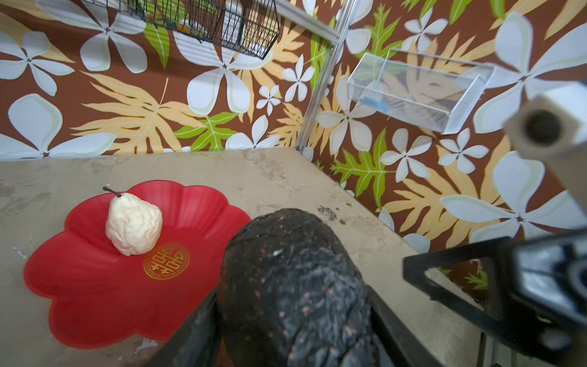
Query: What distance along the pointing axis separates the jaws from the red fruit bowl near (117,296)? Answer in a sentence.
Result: The remaining forward travel before the fingers are even with the red fruit bowl is 113 mm.
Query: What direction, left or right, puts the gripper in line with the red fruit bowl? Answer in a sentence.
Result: The red fruit bowl lies to the gripper's left.
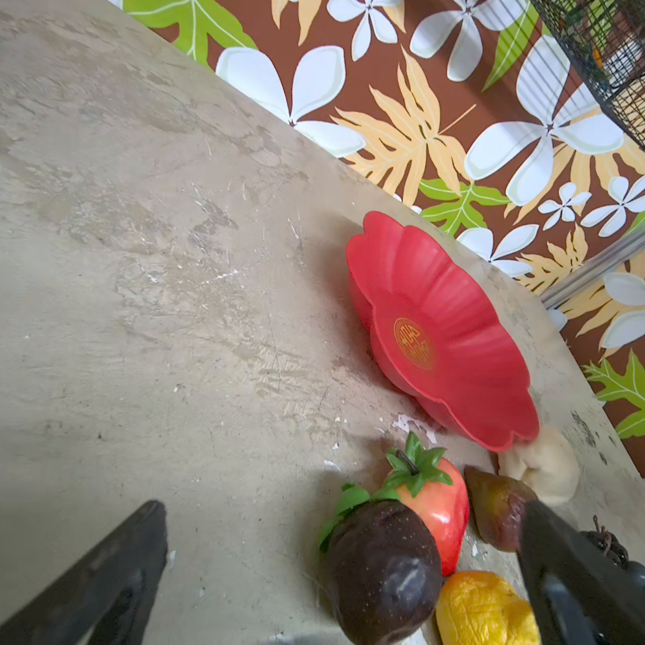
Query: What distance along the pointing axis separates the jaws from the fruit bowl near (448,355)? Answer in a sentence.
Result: The remaining forward travel before the fingers are even with the fruit bowl is 290 mm.
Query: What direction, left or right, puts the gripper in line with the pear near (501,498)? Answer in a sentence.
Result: The pear near (501,498) lies to the gripper's right.
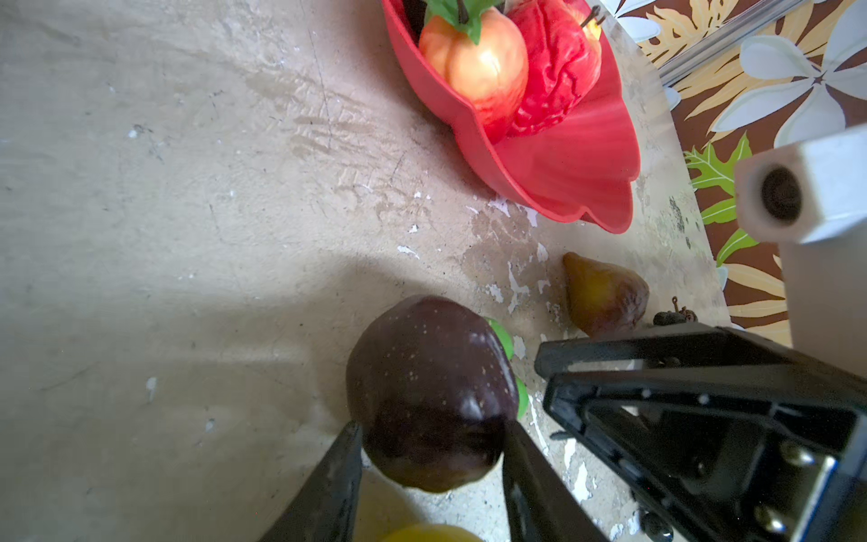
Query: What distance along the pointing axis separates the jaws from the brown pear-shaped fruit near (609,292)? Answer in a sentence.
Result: The remaining forward travel before the fingers are even with the brown pear-shaped fruit near (609,292) is 109 mm.
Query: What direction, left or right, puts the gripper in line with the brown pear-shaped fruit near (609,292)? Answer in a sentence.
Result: The brown pear-shaped fruit near (609,292) lies to the gripper's right.
